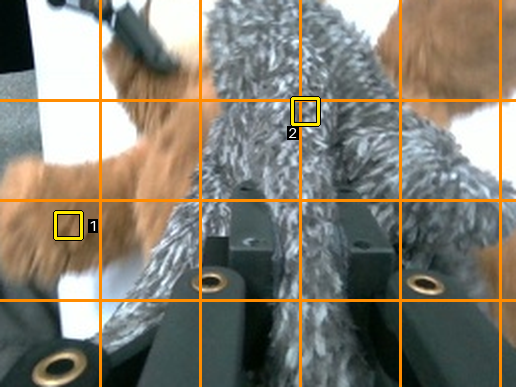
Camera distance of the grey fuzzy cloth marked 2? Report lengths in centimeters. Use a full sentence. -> In this image, the depth of the grey fuzzy cloth marked 2 is roughly 10.7 centimetres.
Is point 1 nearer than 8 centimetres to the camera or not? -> nope
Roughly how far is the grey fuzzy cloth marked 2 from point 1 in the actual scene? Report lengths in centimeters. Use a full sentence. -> A straight line from the grey fuzzy cloth marked 2 to point 1 would be 10.6 centimetres long.
